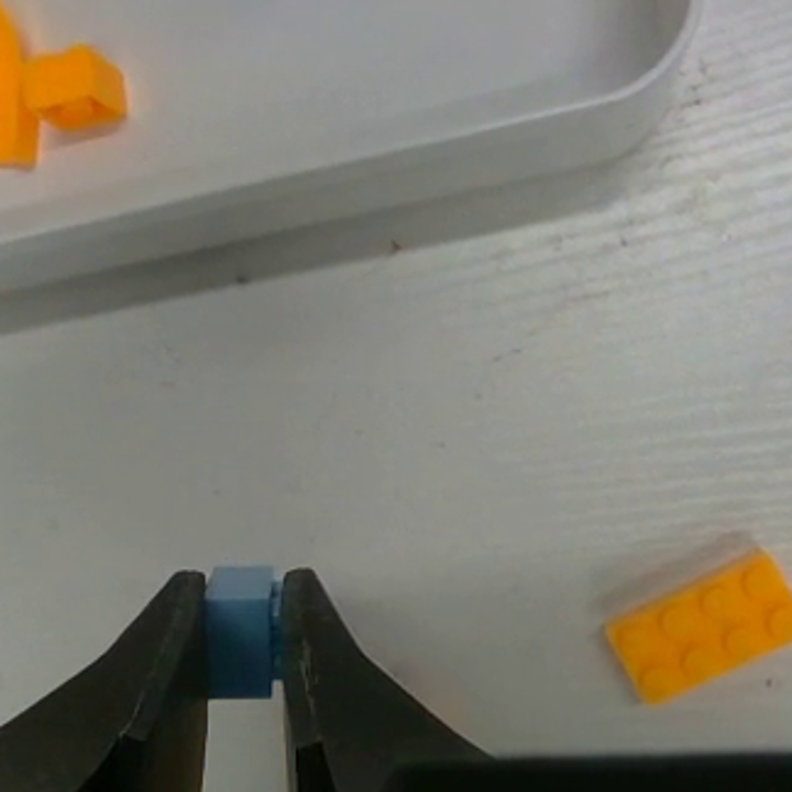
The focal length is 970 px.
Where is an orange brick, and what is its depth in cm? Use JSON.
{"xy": [707, 624], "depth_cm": 17.4}
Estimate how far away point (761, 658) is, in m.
0.18
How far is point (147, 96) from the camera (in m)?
0.21
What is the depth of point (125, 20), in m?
0.21
